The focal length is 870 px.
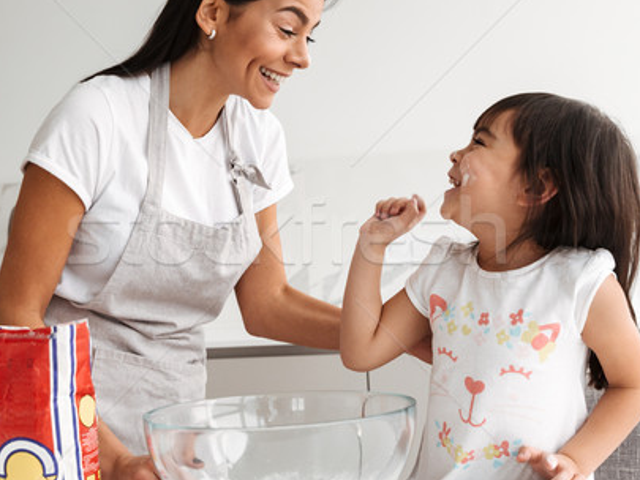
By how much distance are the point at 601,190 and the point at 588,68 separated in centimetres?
120

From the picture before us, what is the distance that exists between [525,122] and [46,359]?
0.71 metres

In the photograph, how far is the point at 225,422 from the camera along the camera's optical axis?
87cm

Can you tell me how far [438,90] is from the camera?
7.45 ft

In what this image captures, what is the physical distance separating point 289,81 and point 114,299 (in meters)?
1.23

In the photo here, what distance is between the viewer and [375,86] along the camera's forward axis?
7.51ft

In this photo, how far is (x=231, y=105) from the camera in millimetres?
1376

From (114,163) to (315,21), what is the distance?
0.38 metres

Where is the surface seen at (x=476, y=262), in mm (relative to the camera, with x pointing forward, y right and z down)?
(1210, 215, 31)

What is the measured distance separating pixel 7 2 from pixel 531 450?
2015 millimetres

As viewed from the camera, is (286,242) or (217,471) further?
(286,242)

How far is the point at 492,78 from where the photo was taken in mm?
2263

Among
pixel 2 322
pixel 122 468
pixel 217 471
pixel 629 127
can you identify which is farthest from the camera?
pixel 629 127

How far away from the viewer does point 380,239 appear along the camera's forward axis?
1213 mm

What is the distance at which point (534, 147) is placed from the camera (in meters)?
1.18

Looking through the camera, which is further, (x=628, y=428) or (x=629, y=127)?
(x=629, y=127)

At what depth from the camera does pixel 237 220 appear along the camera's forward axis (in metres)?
1.28

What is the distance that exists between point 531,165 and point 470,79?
1137mm

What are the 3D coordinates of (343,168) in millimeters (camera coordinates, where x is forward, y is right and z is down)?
(2303, 62, -190)

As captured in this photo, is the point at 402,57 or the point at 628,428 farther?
the point at 402,57

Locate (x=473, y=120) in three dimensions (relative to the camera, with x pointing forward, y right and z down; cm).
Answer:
(227, 40, -31)

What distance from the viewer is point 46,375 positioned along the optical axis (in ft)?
2.54

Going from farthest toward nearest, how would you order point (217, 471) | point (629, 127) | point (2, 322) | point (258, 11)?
point (629, 127)
point (258, 11)
point (2, 322)
point (217, 471)
